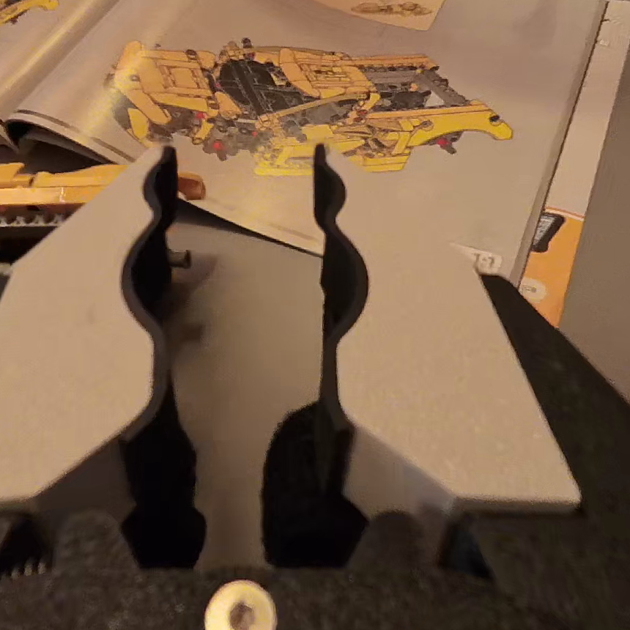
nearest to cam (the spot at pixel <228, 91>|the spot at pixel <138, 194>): the spot at pixel <138, 194>
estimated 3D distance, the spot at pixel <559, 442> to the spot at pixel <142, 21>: 28.4cm
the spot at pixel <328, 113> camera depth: 27.2cm
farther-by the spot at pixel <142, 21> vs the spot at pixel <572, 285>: 5.0cm
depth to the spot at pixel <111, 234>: 9.8cm
